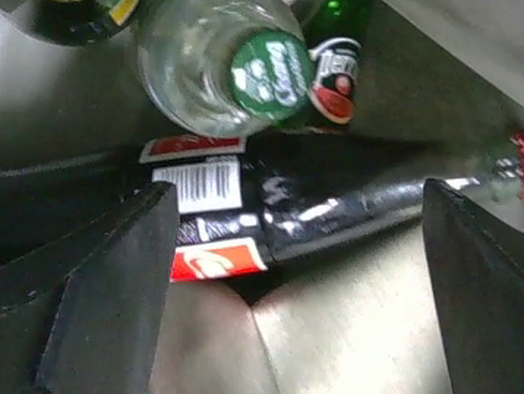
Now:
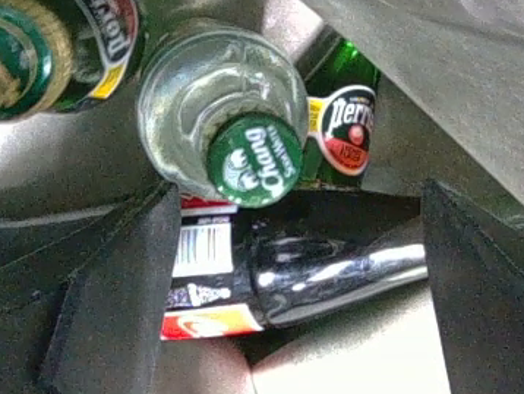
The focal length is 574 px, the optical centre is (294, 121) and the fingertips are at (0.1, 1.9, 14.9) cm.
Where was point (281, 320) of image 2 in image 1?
[286, 255]
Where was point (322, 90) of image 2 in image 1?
[312, 40]
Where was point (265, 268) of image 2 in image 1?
[271, 206]
